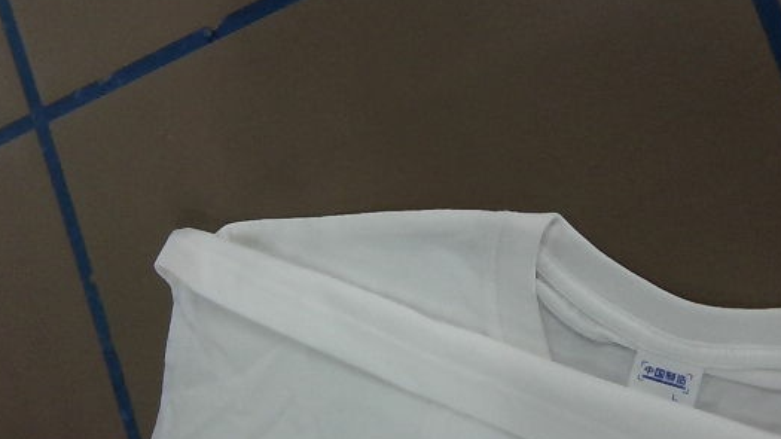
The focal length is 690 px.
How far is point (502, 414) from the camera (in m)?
0.33
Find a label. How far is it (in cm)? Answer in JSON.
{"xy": [671, 380], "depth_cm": 31.5}
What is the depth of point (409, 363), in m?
0.34
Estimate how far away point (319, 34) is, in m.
0.36
